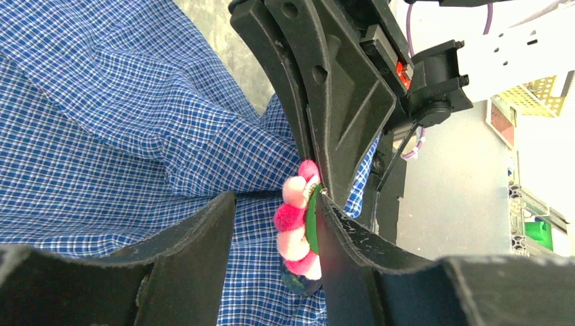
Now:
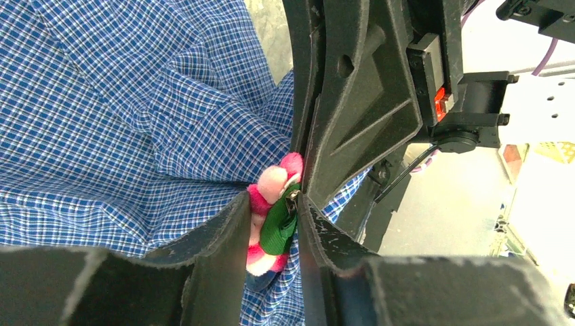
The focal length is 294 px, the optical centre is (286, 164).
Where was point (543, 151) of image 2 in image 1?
[530, 111]
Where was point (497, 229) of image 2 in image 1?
[512, 195]
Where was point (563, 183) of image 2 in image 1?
[561, 136]
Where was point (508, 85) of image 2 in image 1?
[458, 50]
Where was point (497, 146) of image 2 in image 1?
[469, 106]
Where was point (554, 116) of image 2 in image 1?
[505, 63]
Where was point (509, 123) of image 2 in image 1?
[470, 82]
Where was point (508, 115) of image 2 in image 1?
[466, 76]
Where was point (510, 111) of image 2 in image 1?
[468, 71]
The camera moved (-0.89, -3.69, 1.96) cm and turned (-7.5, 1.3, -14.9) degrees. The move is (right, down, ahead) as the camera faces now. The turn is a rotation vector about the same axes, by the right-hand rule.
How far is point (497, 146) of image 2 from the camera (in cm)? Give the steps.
In image 1: (469, 106)
Lens distortion: small
Without the rotation = (469, 106) rotated by (7.5, -1.3, 14.9) degrees = (478, 116)
Disparity in y = 116 − 146 = -30 px
Pixels from centre = 116 − 164 = -48 px
Depth = (focal length × move down − pixels from centre × move ahead) / disparity = (294 × (-3.69) − (-48) × 1.96) / (-30) = (-1084.86 − (-94.08)) / (-30) = -990.78 / (-30) = 33.0 cm
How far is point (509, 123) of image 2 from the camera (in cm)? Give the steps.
In image 1: (470, 82)
Lens distortion: small
Without the rotation = (470, 82) rotated by (7.5, -1.3, 14.9) degrees = (487, 92)
Disparity in y = 92 − 123 = -31 px
Pixels from centre = 92 − 164 = -72 px
Depth = (focal length × move down − pixels from centre × move ahead) / disparity = (294 × (-3.69) − (-72) × 1.96) / (-31) = (-1084.86 − (-141.12)) / (-31) = -943.74 / (-31) = 30.4 cm
